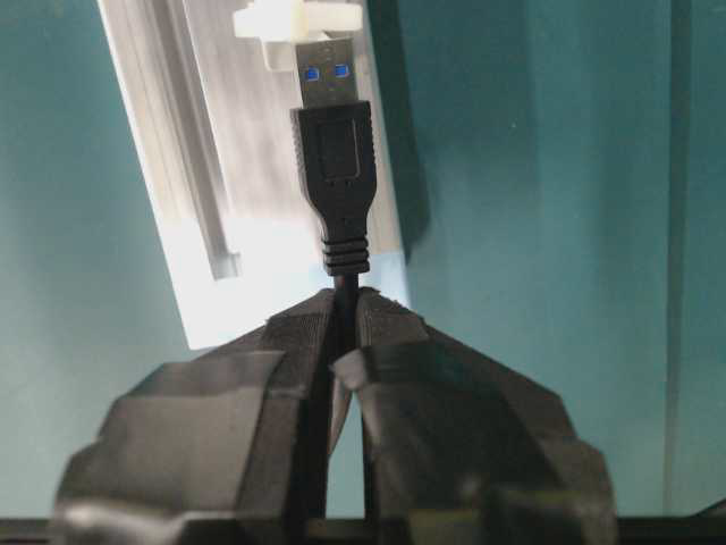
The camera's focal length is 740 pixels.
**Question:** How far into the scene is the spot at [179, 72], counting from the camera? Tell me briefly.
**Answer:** The spot at [179, 72] sits 174 mm from the camera.

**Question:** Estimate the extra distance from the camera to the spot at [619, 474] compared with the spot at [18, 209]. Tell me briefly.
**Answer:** With the spot at [18, 209] set to zero depth, the spot at [619, 474] sits at 46 mm.

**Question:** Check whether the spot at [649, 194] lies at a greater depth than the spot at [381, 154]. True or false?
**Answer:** True

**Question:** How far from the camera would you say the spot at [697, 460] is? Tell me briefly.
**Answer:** The range from the camera to the spot at [697, 460] is 251 mm.

